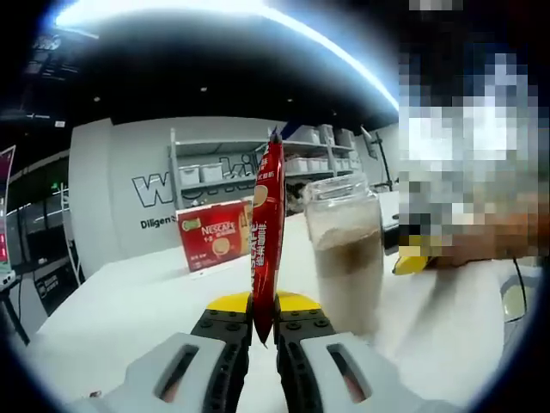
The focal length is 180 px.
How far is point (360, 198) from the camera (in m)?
0.143
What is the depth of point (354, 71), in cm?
211.3
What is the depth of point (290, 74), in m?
2.178
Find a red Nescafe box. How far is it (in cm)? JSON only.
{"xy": [215, 231], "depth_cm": 51.6}
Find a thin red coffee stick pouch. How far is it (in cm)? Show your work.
Pixel: (268, 212)
Edge pixels: (251, 234), (282, 237)
Apparent size = sqrt((282 - 251)**2 + (237 - 234)**2) = 31 px
Real size ~ 1.6 cm
Depth = focal length * real size / apparent size = 180 * 1.6 / 31 = 9.3 cm
